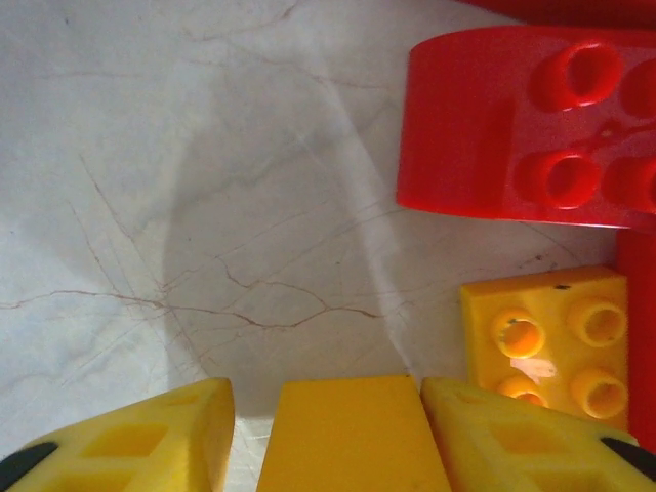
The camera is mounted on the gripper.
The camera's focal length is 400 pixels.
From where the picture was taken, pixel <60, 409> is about 10.3 centimetres away.
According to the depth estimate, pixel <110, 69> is 8.5 centimetres from the camera.
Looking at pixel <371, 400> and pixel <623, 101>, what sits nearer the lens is pixel <623, 101>.
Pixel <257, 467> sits 10.4 centimetres from the camera.
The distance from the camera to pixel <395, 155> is 8.7 centimetres.
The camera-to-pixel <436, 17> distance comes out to 8.0 centimetres.
